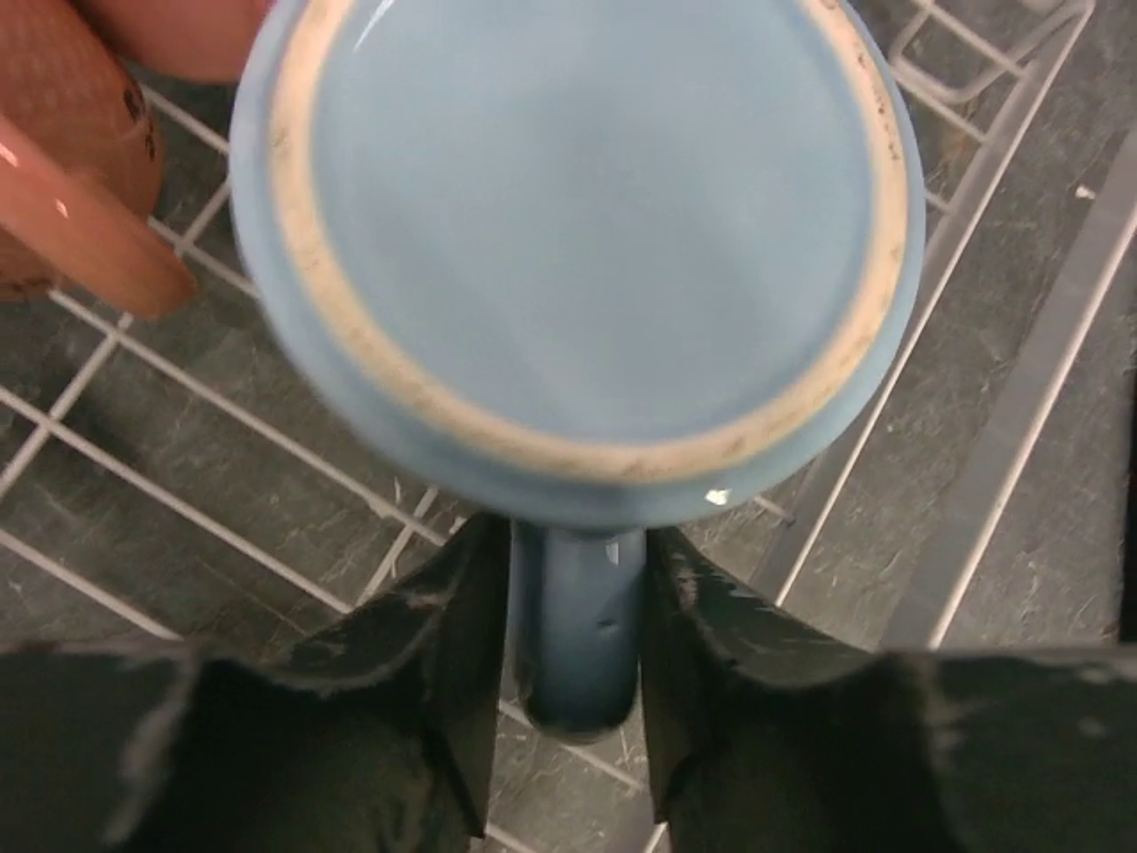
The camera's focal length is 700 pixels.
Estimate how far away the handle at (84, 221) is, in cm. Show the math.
Actual size ≈ 1.5 cm
Edge pixels: (53, 265), (106, 192)
Size in the image = √((106 − 53)² + (265 − 192)²) = 90 px
Distance = focal length × actual size / size in the image = 700 × 1.5 / 90 = 11.7 cm
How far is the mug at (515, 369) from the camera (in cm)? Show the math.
Actual size ≈ 7.8 cm
Edge pixels: (302, 369), (885, 369)
Size in the image = 885 − 302 = 583 px
Distance = focal length × actual size / size in the image = 700 × 7.8 / 583 = 9.4 cm
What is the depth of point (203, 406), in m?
0.208
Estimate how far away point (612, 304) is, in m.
0.092
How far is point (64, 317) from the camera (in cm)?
20.5
